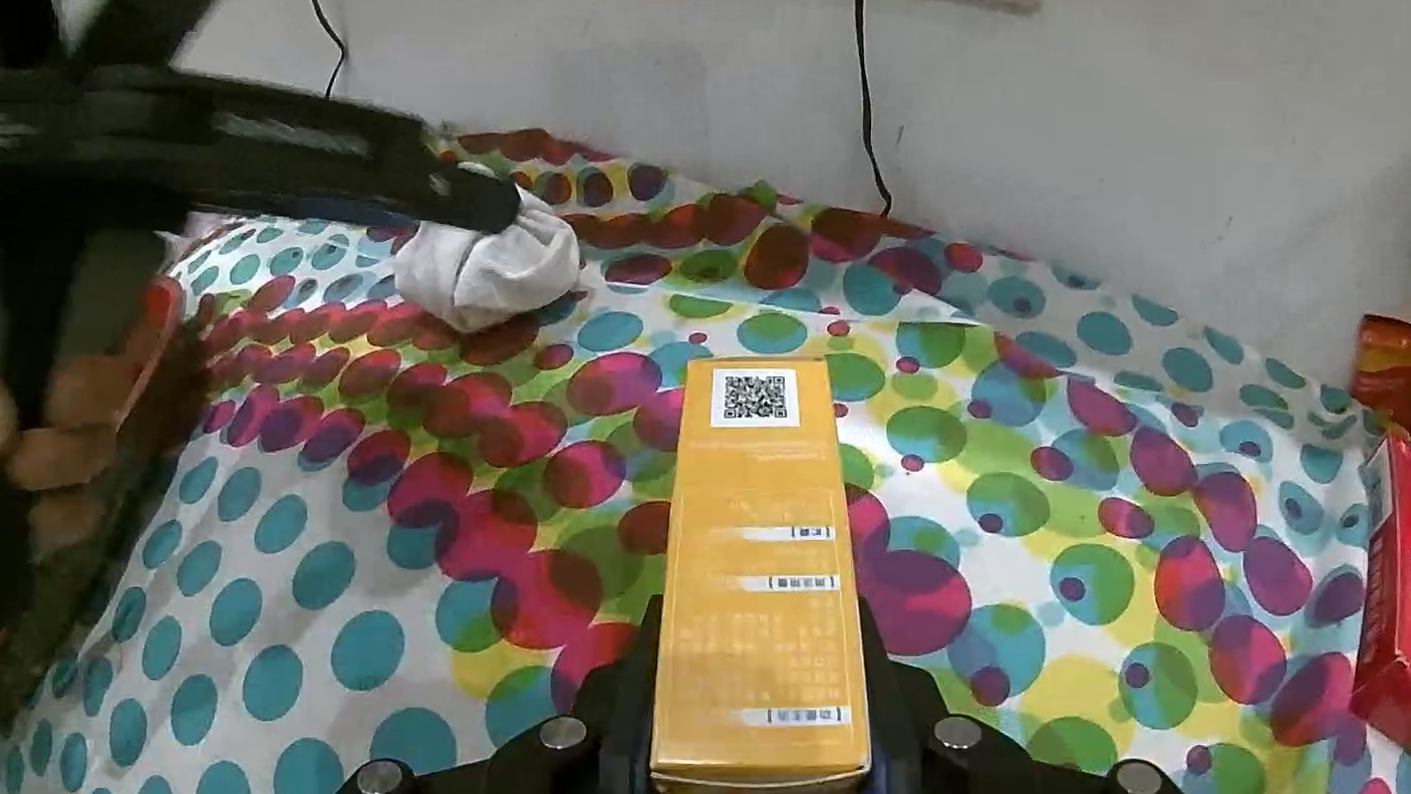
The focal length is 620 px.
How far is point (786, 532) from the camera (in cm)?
9.9
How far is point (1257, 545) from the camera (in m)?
0.145
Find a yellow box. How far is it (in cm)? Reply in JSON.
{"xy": [761, 734], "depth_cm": 7.7}
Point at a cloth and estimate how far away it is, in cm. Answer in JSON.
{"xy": [471, 281], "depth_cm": 19.3}
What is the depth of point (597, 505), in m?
0.166
